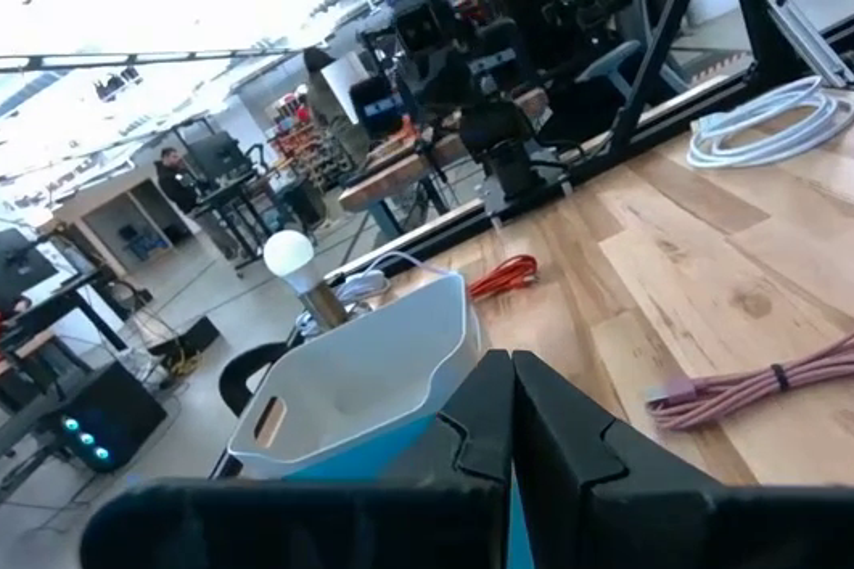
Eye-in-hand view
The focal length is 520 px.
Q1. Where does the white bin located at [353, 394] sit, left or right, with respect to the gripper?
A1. From the hand's current position, the white bin located at [353, 394] is to the left.

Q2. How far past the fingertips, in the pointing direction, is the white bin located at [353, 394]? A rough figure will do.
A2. Measured along the approach axis, the fingertips are short of the white bin located at [353, 394] by 35 cm.

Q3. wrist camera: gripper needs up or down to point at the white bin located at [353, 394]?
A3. To line up on the white bin located at [353, 394], the camera view shows the gripper should go down.

